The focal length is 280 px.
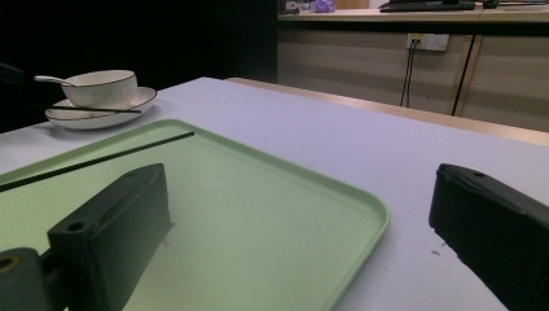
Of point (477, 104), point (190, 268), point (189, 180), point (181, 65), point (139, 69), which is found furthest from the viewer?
point (477, 104)

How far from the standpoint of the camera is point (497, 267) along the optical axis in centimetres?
6.9

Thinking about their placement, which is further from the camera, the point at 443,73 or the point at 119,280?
the point at 443,73

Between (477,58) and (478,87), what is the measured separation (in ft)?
0.44

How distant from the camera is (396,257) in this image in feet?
0.71

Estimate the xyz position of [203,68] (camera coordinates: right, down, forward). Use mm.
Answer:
(-253, -315, 1015)

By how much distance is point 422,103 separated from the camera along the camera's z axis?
1.52 meters

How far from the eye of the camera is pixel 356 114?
0.47 meters

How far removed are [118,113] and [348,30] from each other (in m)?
1.43

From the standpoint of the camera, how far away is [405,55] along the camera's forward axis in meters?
1.48

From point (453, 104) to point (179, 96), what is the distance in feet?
4.60

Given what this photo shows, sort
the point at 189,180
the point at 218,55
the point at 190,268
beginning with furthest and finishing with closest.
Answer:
1. the point at 218,55
2. the point at 189,180
3. the point at 190,268

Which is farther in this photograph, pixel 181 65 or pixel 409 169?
pixel 181 65

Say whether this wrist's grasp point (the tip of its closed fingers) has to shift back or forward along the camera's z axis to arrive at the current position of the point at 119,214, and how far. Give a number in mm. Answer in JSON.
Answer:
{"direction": "back", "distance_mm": 48}

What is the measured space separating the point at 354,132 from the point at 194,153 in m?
0.22

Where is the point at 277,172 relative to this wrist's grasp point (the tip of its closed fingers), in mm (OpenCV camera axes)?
(-5, 13, 205)

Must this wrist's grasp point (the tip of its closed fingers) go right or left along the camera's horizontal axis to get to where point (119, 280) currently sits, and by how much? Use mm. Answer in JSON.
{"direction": "left", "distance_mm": 44}

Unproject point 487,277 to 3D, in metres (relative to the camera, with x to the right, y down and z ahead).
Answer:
(0.055, 0.032, 0.072)

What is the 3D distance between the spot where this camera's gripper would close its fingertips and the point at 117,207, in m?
0.07

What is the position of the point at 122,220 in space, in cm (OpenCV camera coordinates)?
(-3.5, 1.5, 6.6)

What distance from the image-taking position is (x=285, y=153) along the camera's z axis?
36.3 cm

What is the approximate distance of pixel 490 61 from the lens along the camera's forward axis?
4.166 ft

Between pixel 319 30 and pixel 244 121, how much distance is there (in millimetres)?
1445

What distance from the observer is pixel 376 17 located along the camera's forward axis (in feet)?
4.69

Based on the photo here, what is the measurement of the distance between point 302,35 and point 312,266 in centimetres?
186.7

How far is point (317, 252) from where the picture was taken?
22.0cm

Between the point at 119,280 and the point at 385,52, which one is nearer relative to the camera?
the point at 119,280
